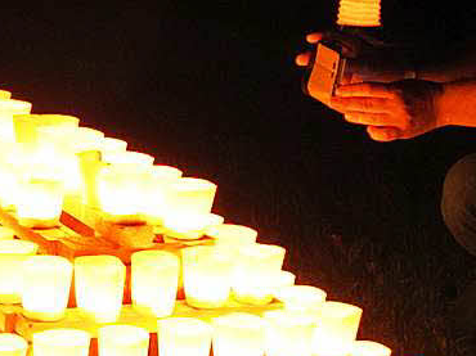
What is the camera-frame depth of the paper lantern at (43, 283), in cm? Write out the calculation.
Edge pixels: (46, 254), (46, 320)
Physical size across the line of sight: about 14.2 cm
Size in pixels = 320 - 254 = 66 px
Focal length: about 1590 px
Depth = focal length * physical size / size in pixels = 1590 * 14.2 / 66 = 342.1 cm
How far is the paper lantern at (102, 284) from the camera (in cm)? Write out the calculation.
Edge pixels: (99, 255), (99, 322)
Physical size across the line of sight: about 14.6 cm
Size in pixels = 322 - 255 = 67 px
Depth = focal length * physical size / size in pixels = 1590 * 14.6 / 67 = 346.5 cm
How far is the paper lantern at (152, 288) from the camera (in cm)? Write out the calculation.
Edge pixels: (155, 250), (155, 317)
Physical size across the line of sight: about 14.9 cm
Size in pixels = 317 - 250 = 67 px
Depth = focal length * physical size / size in pixels = 1590 * 14.9 / 67 = 353.6 cm
